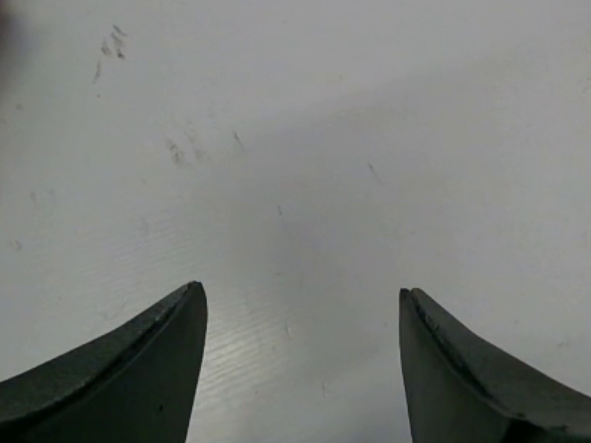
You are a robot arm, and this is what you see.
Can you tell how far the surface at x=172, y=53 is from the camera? 380 millimetres
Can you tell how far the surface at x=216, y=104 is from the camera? 371 millimetres
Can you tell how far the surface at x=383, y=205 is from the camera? 355 millimetres
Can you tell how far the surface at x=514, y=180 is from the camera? 363 millimetres
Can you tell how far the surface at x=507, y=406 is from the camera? 73 millimetres
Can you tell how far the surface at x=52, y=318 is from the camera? 328 millimetres
